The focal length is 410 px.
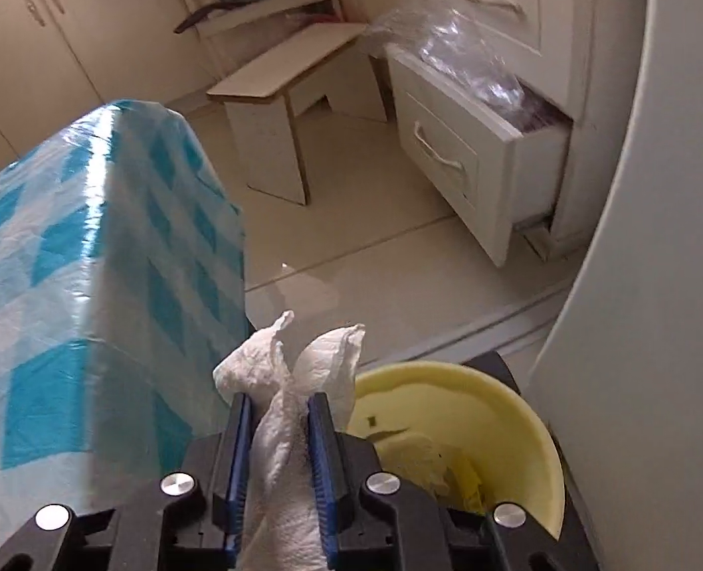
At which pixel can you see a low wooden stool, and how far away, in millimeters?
[282, 68], 690 millimeters

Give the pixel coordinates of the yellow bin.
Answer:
(501, 414)

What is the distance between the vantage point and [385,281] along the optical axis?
2.257 feet

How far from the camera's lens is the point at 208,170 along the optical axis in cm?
56.0

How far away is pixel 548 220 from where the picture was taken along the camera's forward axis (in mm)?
570

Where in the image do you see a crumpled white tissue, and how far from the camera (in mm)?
(288, 461), 96 mm

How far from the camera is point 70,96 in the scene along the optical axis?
3.142ft

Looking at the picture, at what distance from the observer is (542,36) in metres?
0.37

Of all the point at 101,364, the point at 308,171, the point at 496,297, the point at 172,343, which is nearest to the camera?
the point at 101,364

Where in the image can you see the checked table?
(49, 326)

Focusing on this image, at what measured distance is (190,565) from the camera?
0.06m

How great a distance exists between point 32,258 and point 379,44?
1.809 feet

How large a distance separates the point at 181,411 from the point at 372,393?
0.508 ft

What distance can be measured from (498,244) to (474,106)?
191mm

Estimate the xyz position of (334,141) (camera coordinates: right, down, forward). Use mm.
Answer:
(-32, -346, 945)

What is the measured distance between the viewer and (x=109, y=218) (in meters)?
0.22

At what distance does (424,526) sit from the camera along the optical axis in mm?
66

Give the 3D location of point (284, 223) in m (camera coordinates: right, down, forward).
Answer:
(-0.132, -0.125, 0.808)

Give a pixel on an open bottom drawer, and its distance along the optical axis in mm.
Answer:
[481,154], 477 mm

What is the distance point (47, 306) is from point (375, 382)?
9.48 inches

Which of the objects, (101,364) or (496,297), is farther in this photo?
(496,297)

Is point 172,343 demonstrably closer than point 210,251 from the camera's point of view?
Yes
